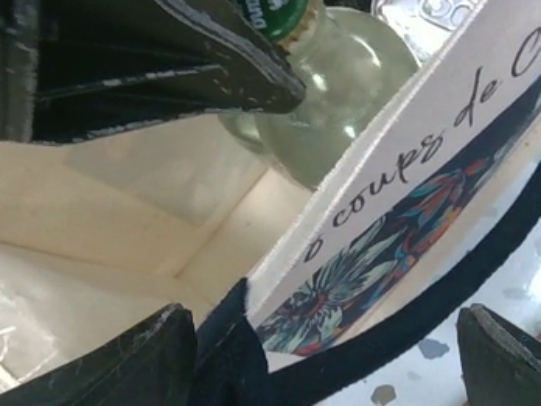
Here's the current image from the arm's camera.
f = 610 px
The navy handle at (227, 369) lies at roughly 15.3cm from the camera.
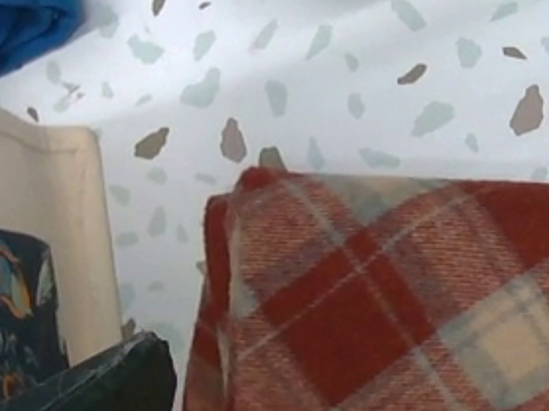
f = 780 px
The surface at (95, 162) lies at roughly 38.5cm from the camera.
